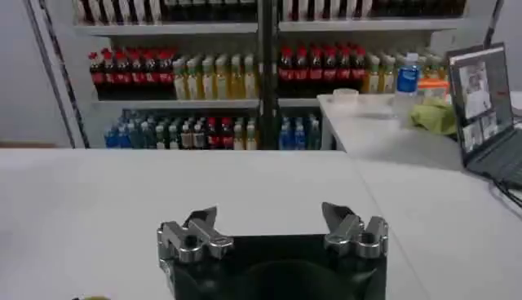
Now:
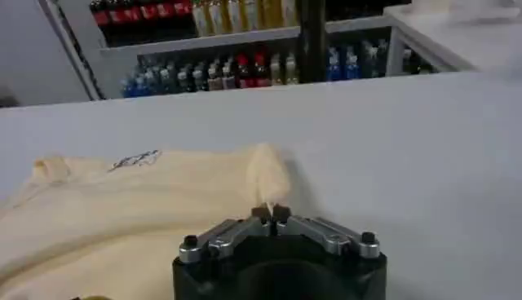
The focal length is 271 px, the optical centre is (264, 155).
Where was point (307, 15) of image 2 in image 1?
[264, 92]
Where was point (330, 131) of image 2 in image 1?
[241, 182]
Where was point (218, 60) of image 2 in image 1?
[191, 118]
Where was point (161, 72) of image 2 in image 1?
[142, 123]
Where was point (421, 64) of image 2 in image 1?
hidden
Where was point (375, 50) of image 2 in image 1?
[317, 122]
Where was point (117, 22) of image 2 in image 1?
[110, 82]
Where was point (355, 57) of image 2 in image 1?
[301, 126]
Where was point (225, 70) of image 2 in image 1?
[196, 127]
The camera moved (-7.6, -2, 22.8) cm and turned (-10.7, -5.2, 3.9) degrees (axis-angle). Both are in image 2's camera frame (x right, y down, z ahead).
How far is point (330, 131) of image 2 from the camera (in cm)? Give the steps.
In image 1: (241, 182)
Lens distortion: small
With the camera's turn undone = (241, 182) rotated by (10.7, 5.2, -3.9) degrees = (266, 132)
Disparity in x = 266 - 330 = -64 px
Pixels from centre = 266 - 264 = 2 px
Depth = (focal length * move right - pixels from centre * move ahead) / disparity = (271 * (-7.6) - 2 * 22.8) / (-64) = (-2059.6 - 45.6) / (-64) = -2105.2 / (-64) = 32.9 cm
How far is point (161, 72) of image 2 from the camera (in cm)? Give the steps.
In image 1: (142, 123)
Lens distortion: small
With the camera's turn undone = (142, 123) rotated by (10.7, 5.2, -3.9) degrees = (163, 80)
Disparity in y = 80 - 72 = 8 px, too small to triangulate
Depth by eye ≈ 123.9 cm
